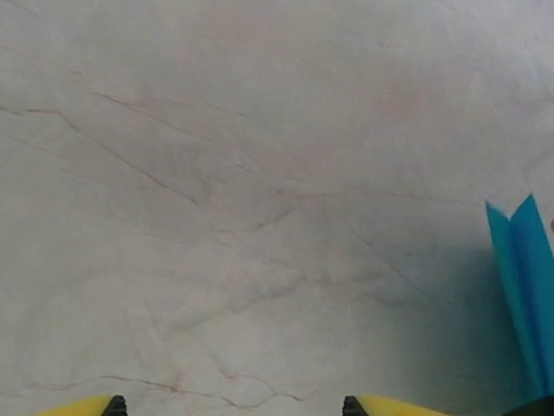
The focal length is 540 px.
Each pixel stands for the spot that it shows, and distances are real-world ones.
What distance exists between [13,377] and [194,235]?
0.254ft

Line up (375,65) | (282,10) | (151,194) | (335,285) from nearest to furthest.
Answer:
1. (151,194)
2. (335,285)
3. (282,10)
4. (375,65)

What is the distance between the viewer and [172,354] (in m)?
0.183

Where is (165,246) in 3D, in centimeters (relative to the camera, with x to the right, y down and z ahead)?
(-4.0, 1.4, 19.2)

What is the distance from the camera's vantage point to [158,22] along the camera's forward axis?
21.5 cm

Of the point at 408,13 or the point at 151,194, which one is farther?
the point at 408,13

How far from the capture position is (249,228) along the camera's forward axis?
21.3cm

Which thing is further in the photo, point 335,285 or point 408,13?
point 408,13

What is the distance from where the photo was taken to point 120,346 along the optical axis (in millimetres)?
175

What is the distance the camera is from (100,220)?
182 mm

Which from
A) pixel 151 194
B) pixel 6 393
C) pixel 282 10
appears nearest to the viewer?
pixel 6 393

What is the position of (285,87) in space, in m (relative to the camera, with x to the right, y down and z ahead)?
(0.003, -0.053, 0.242)

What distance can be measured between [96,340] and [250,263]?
66 mm

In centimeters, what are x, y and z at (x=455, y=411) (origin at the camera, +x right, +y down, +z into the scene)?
(7.9, 9.1, 24.6)

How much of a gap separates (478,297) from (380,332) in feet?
0.222

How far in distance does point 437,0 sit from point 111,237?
9.44 inches

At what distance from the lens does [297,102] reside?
0.243 metres

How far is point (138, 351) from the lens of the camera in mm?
178

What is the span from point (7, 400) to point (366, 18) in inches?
9.34

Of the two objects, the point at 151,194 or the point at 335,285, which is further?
the point at 335,285

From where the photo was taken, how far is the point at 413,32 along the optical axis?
0.987ft

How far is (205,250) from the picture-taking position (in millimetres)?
200

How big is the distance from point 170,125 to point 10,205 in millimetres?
67
